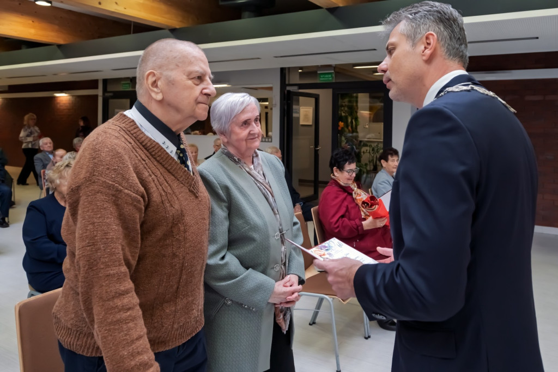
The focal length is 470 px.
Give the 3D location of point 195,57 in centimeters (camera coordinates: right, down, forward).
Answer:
(-24, -38, 139)

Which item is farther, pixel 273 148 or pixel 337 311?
pixel 273 148

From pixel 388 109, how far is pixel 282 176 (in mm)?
6467

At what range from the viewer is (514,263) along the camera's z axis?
1.03 metres

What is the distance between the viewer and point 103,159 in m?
1.16

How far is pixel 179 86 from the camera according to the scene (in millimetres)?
1356

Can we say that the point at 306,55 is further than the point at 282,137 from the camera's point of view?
No

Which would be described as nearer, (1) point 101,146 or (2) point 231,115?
(1) point 101,146

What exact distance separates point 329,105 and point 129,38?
634cm

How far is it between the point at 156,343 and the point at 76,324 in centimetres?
22

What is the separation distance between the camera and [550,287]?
4.97 metres

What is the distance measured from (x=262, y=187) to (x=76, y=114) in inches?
564

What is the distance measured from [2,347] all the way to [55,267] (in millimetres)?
861

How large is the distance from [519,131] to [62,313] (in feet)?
4.12

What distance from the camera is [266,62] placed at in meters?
8.36

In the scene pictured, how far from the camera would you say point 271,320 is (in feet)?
6.58

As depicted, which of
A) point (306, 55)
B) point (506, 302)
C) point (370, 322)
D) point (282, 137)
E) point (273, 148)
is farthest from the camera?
point (282, 137)

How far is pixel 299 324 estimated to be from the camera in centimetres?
398

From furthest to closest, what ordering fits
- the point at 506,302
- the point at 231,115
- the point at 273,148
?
1. the point at 273,148
2. the point at 231,115
3. the point at 506,302

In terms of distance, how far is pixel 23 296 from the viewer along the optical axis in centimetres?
445

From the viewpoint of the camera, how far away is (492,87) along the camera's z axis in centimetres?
831

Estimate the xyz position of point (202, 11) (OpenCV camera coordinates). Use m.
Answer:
(-1.20, -2.73, 7.41)

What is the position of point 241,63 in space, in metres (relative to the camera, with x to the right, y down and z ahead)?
(-0.68, -2.24, 8.66)
